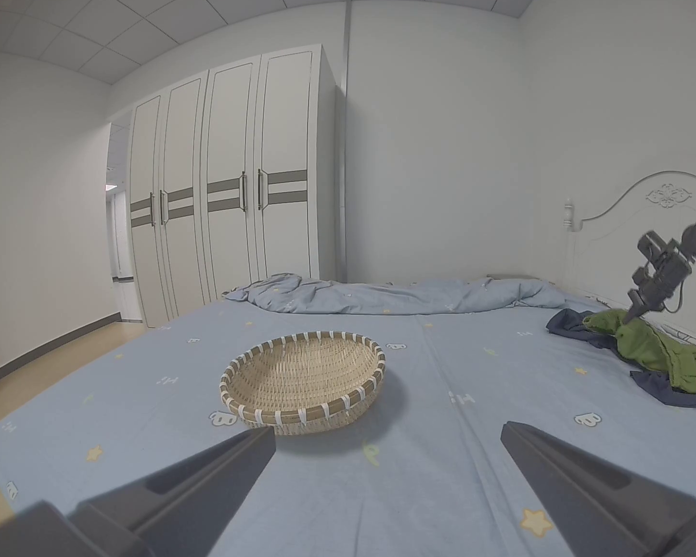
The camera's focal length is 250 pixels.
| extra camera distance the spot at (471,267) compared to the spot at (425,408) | 1.4 m. |
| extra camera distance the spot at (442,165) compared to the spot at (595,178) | 0.8 m. |
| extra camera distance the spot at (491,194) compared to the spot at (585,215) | 0.7 m. |
